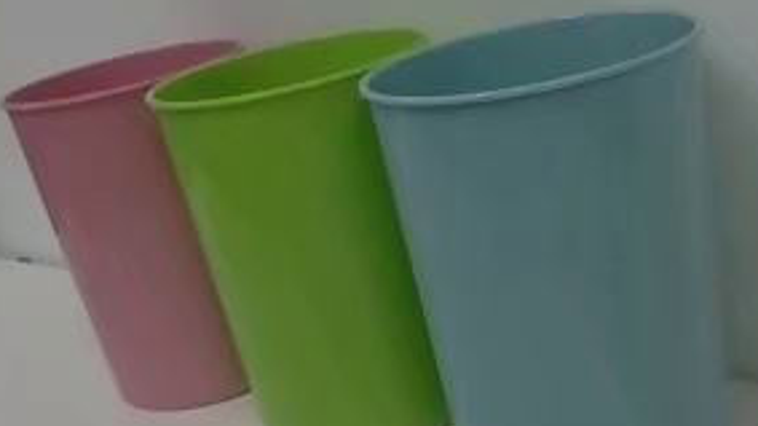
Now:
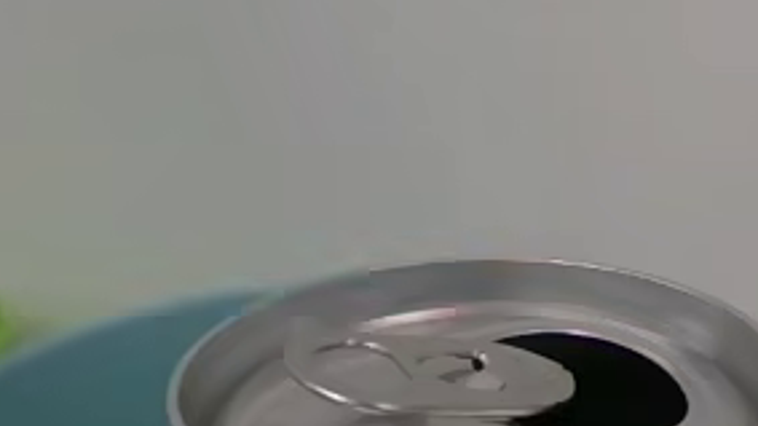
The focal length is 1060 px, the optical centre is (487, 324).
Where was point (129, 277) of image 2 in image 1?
[497, 8]
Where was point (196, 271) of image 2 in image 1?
[537, 3]
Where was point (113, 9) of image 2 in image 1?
out of view
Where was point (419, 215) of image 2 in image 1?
out of view
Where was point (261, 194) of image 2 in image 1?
out of view
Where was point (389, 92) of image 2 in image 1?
out of view
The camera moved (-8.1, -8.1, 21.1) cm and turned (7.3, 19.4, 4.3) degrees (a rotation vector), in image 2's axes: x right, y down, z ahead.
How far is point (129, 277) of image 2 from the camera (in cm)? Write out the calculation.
Match in image 1: (497, 8)
Lens distortion: small
With the camera's turn undone = (497, 8) rotated by (-7.3, -19.4, -4.3) degrees = (110, 151)
Parallax in y = 151 - 277 = -126 px
Pixels from centre = 151 - 324 = -173 px
Depth = (focal length × move down - pixels from centre × move ahead) / parallax = (1060 × (-8.1) - (-173) × 21.1) / (-126) = (-8586 - (-3650.3)) / (-126) = -4935.7 / (-126) = 39.2 cm
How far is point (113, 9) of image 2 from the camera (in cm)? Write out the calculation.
Match in image 1: out of view, so can't triangulate
Depth ≈ 34.8 cm
